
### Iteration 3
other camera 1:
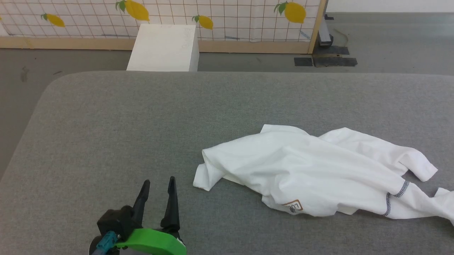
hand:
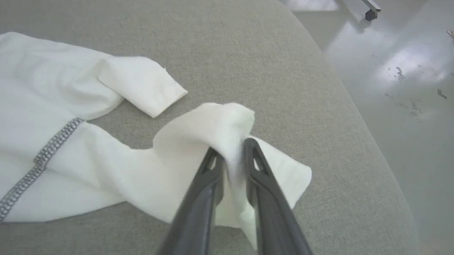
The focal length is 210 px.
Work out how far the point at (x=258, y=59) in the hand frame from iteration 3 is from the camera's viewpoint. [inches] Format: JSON {"estimate_in": 10.9}
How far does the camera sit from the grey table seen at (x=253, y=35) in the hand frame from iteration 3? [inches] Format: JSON {"estimate_in": 11.9}

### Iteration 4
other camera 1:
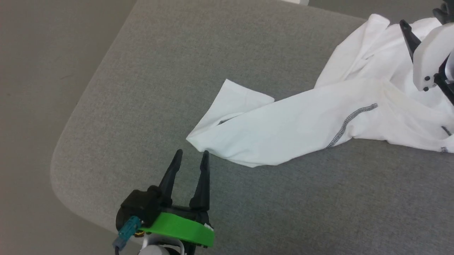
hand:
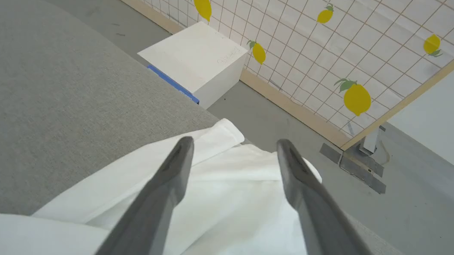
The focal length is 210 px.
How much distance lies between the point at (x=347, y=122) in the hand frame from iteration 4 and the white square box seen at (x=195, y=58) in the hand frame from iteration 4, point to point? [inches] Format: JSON {"estimate_in": 21.0}
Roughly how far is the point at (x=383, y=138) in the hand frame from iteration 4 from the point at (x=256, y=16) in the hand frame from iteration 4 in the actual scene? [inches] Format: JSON {"estimate_in": 27.0}
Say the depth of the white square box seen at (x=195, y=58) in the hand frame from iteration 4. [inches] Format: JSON {"estimate_in": 26.2}
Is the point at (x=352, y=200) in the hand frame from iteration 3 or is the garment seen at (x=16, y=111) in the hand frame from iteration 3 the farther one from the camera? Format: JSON {"estimate": "point at (x=352, y=200) in the hand frame from iteration 3"}
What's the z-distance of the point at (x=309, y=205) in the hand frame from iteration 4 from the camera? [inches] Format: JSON {"estimate_in": 2.9}
